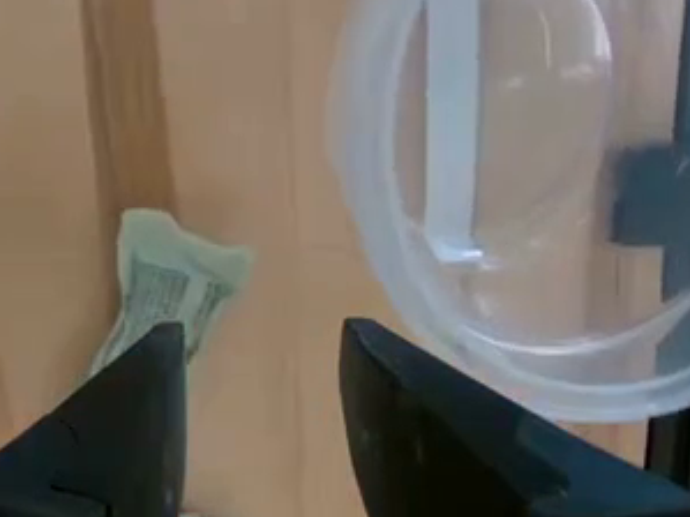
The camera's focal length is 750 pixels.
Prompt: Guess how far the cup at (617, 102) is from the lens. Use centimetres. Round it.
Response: 19 centimetres.

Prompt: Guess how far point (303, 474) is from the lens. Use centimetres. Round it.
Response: 19 centimetres.

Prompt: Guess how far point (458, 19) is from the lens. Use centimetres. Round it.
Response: 17 centimetres.

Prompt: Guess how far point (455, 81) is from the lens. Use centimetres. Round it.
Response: 18 centimetres.

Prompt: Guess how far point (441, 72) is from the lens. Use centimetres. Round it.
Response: 17 centimetres.

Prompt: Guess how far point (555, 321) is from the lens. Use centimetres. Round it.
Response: 20 centimetres.

